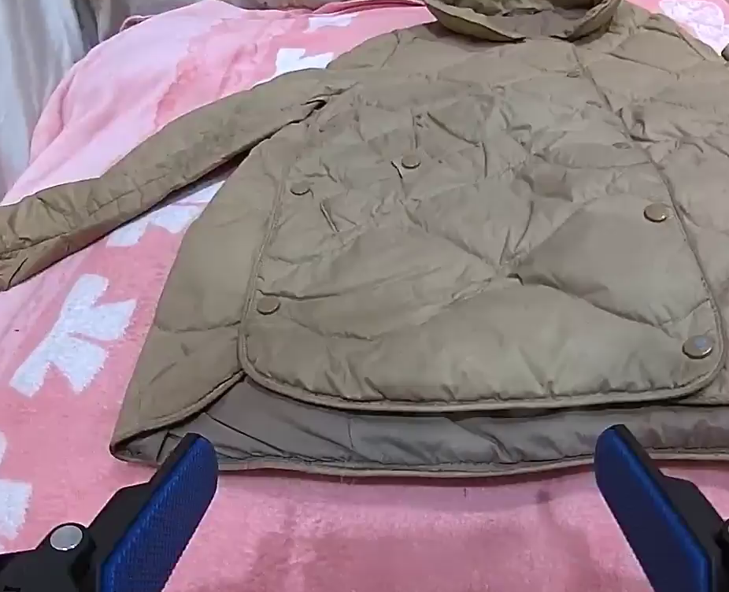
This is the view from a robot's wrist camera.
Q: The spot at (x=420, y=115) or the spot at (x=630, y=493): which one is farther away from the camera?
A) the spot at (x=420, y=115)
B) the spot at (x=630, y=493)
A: A
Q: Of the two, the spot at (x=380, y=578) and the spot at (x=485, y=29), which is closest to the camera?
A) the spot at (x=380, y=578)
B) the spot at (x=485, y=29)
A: A
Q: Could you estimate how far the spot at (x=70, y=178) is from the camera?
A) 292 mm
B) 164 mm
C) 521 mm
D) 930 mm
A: C
